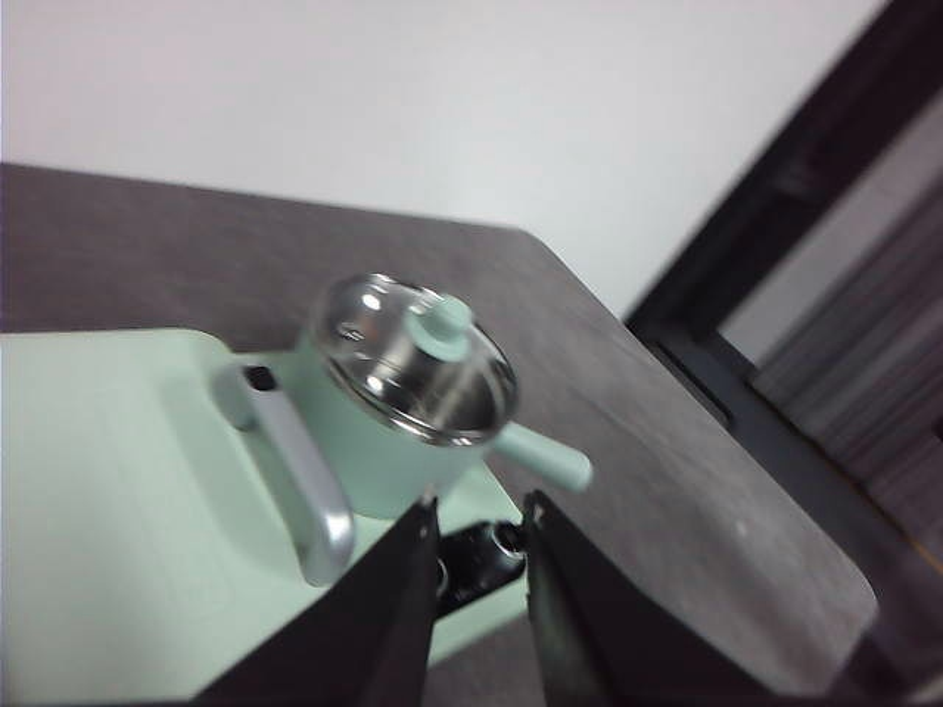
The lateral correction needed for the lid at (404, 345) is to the left.
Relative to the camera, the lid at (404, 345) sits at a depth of seventeen inches.
